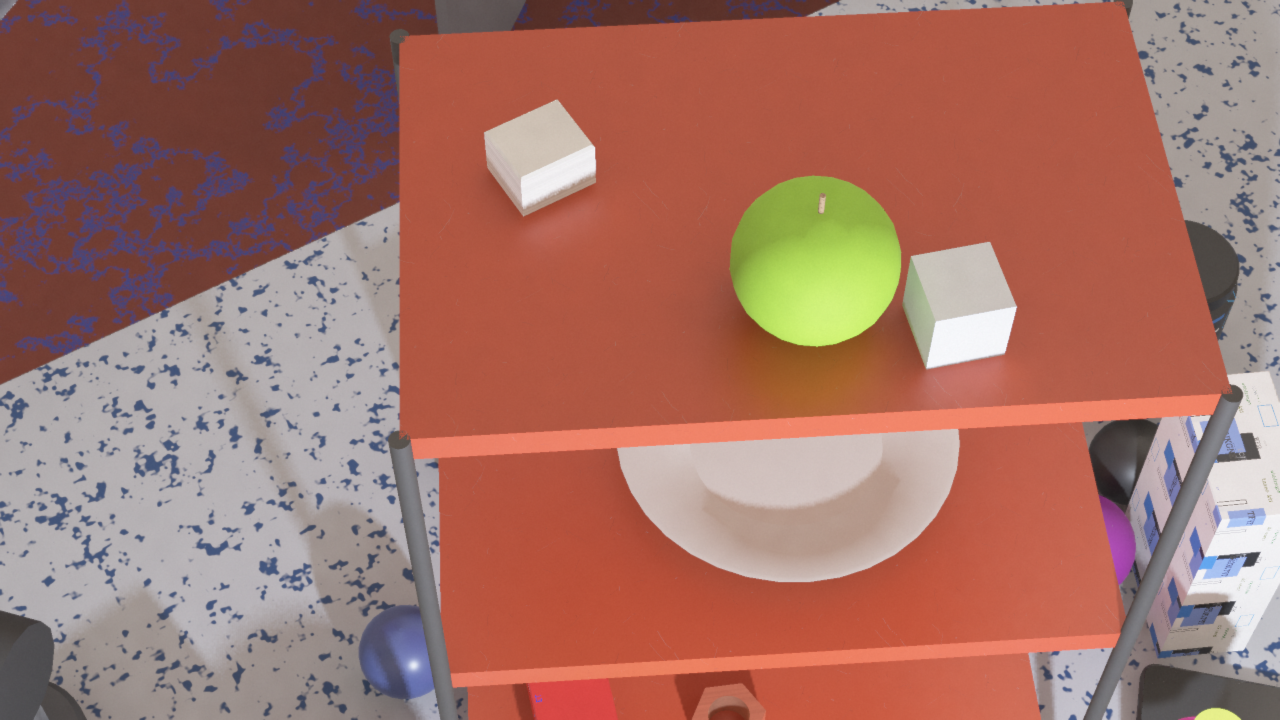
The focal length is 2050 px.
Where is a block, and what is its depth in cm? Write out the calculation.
Pixel: (540, 157)
Edge pixels: (495, 178), (585, 136)
Size in the image = √((585 − 495)² + (178 − 136)²) = 99 px
Real size ≈ 4.4 cm
Depth = focal length × real size ÷ size in the image = 2050 × 4.4 ÷ 99 = 91.1 cm
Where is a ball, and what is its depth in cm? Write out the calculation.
Pixel: (396, 653)
Edge pixels: (384, 610), (401, 698)
Size in the image = √((401 − 384)² + (698 − 610)²) = 90 px
Real size ≈ 5.3 cm
Depth = focal length × real size ÷ size in the image = 2050 × 5.3 ÷ 90 = 120.7 cm
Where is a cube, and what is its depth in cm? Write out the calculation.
Pixel: (958, 305)
Edge pixels: (948, 249), (969, 360)
Size in the image = √((969 − 948)² + (360 − 249)²) = 113 px
Real size ≈ 4.7 cm
Depth = focal length × real size ÷ size in the image = 2050 × 4.7 ÷ 113 = 85.3 cm
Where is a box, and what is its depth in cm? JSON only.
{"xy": [1220, 529], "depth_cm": 113.7}
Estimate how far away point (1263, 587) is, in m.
1.203
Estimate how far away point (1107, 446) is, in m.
1.300
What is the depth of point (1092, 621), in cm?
102.6
